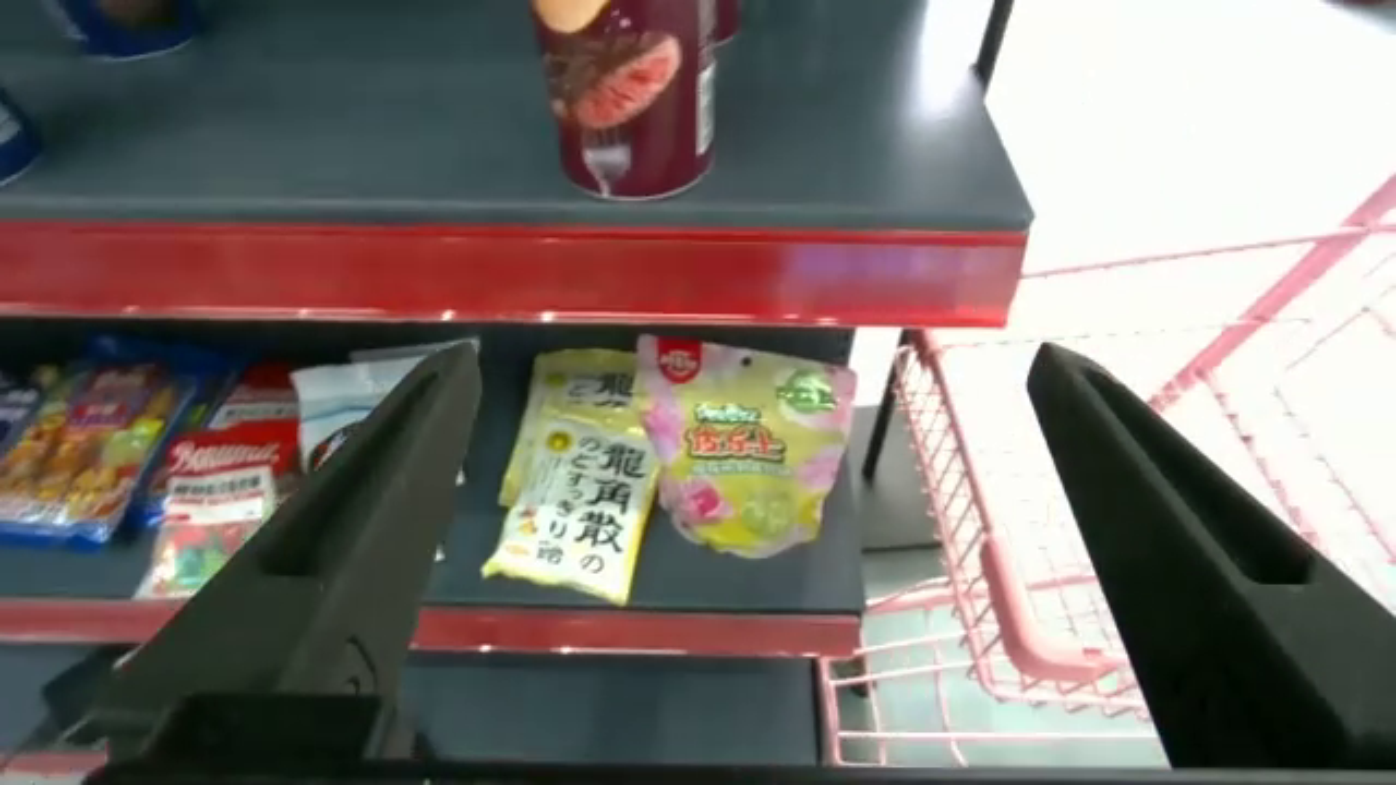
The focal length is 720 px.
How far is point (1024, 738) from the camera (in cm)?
98.2
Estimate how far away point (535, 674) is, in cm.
96.9
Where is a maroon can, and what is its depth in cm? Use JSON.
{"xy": [627, 46], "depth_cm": 24.1}
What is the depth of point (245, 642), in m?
0.072
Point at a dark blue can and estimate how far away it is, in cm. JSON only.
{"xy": [110, 40], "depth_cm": 38.0}
